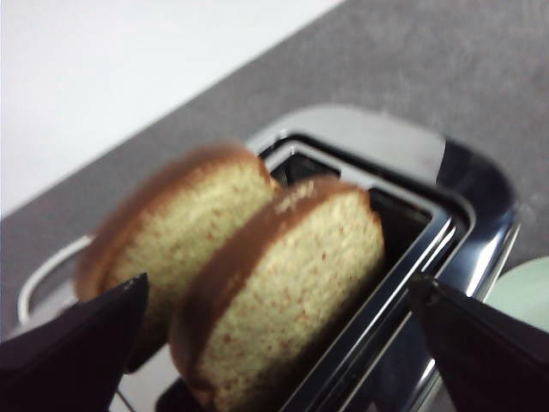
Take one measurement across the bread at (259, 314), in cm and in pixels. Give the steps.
Actual span ≈ 10.3 cm
Edges: (196, 396), (357, 187)
Span in pixels = sqrt((357 - 196)^2 + (396 - 187)^2) = 264 px
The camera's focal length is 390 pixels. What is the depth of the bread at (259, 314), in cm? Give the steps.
Distance from the camera = focal length * actual span / span in pixels = 390 * 10.3 / 264 = 15.2 cm
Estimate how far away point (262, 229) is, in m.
0.148
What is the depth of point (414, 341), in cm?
15.5
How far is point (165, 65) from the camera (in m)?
0.584
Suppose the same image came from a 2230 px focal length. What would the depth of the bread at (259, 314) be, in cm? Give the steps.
Distance from the camera = focal length * actual span / span in pixels = 2230 * 10.3 / 264 = 87.0 cm
